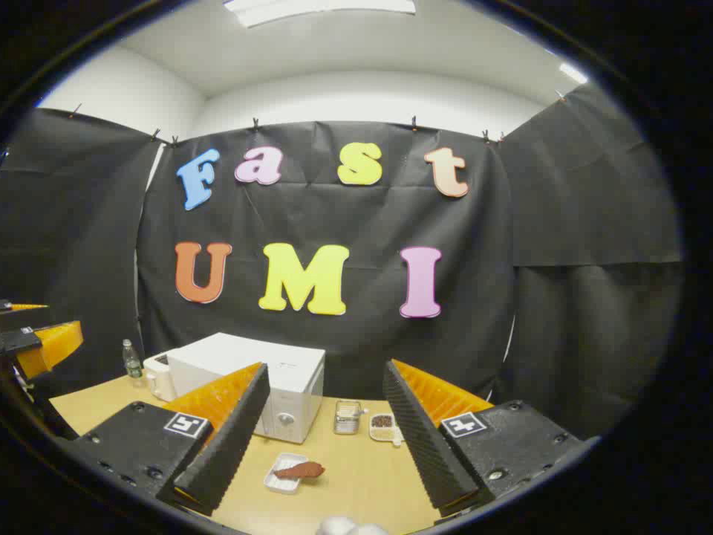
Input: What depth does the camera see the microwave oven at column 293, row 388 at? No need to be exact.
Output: 46cm.
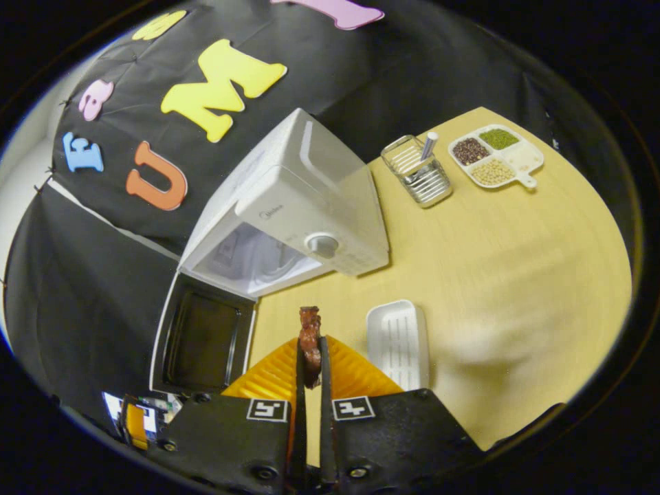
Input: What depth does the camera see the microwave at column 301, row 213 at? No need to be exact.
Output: 24cm.
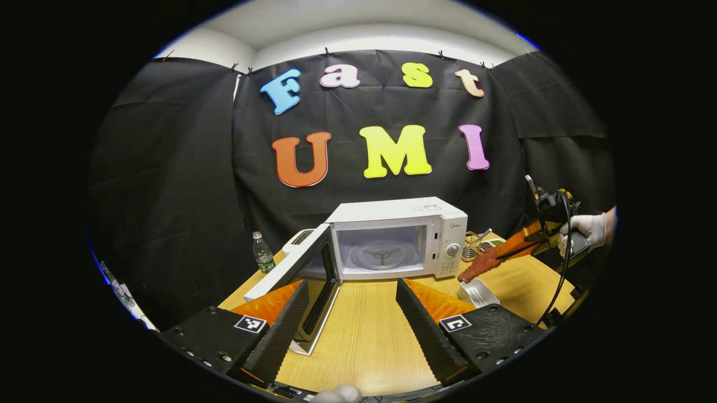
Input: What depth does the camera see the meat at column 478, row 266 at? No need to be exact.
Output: 29cm.
